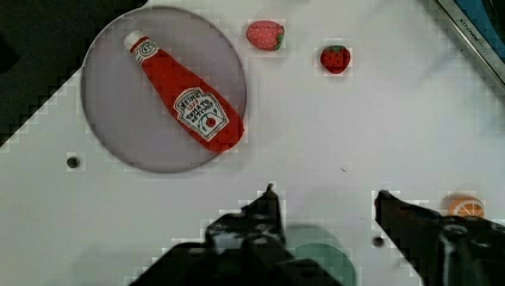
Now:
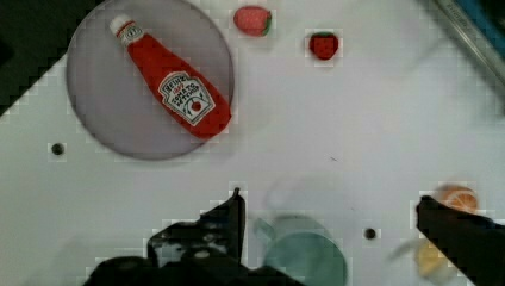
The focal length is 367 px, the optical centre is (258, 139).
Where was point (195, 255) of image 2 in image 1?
on the gripper
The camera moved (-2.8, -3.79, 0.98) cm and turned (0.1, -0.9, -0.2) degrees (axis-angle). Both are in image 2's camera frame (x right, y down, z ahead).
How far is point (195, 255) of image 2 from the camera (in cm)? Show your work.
In image 1: it moves with the camera, so can't triangulate
Depth by eye ≈ 9.8 cm
